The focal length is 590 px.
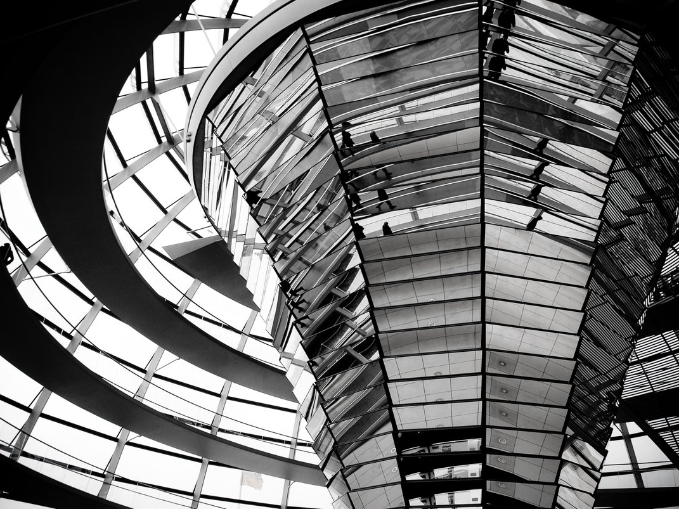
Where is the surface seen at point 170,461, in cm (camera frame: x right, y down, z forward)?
(-674, 826, 2340)

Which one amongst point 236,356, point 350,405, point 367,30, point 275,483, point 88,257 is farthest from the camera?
point 275,483

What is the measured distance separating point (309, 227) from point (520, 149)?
178 inches

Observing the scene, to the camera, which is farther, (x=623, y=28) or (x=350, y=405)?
(x=350, y=405)

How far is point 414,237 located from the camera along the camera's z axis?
1146 centimetres

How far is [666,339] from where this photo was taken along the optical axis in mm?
19494

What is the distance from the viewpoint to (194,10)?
47.6 feet

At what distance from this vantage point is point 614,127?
434 inches

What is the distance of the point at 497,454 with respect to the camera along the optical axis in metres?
11.6

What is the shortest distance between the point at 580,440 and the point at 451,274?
5090mm

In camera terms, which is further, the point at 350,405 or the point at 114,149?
the point at 114,149

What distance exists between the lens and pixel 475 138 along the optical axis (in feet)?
35.3

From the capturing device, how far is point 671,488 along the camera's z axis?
2043cm

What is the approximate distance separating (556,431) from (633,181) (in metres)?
5.41

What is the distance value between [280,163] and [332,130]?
191 centimetres

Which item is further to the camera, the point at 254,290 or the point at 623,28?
the point at 254,290

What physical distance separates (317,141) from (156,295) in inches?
315

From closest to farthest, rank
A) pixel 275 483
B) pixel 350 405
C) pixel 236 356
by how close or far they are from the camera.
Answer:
pixel 350 405
pixel 236 356
pixel 275 483

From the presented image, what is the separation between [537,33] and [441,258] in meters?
4.47

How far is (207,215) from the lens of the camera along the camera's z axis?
666 inches

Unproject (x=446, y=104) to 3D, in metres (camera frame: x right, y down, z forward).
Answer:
(1.97, -2.76, 10.76)

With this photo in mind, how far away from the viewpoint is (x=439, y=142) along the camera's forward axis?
10.9m

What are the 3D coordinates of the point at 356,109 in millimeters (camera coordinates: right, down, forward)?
(319, -2690, 10907)
